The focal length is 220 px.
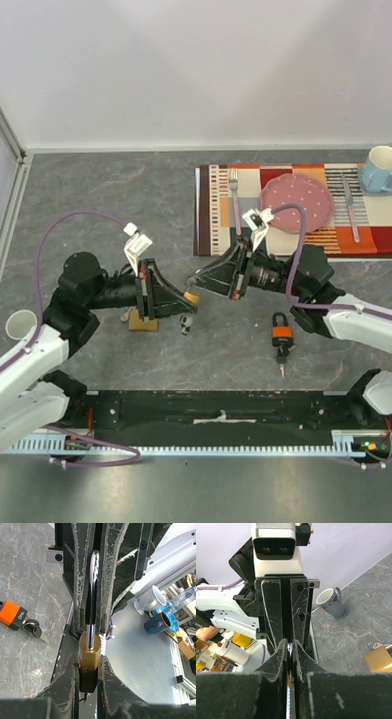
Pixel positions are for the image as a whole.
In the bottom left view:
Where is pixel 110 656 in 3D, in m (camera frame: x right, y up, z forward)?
(0.034, -0.093, 0.563)

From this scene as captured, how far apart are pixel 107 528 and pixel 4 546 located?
1.448 feet

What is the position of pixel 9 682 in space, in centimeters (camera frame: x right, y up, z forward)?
(-14.1, -9.8, 33.0)

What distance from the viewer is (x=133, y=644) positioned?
68.6 centimetres

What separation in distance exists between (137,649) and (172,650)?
0.961 feet

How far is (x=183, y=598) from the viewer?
0.924 m

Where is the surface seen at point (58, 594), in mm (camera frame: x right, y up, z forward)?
(-97, 64, 534)

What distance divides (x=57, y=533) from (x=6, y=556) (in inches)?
13.75

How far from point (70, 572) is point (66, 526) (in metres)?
0.031

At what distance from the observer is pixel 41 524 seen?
0.639 m

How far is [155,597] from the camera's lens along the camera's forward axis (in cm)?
76.6

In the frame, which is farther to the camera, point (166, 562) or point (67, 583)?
point (166, 562)

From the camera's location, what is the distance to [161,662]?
2.525 ft

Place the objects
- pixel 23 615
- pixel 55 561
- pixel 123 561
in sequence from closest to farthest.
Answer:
pixel 123 561 → pixel 55 561 → pixel 23 615

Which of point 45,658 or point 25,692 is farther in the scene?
point 45,658

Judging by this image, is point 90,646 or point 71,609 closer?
point 90,646

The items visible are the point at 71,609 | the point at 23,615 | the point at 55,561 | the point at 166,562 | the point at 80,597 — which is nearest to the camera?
the point at 80,597

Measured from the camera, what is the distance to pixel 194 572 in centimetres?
150.5

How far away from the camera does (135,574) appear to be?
16.6cm

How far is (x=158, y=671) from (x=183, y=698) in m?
0.158

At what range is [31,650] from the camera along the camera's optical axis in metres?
0.393

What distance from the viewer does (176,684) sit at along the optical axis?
778 millimetres

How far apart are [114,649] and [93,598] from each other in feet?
1.640
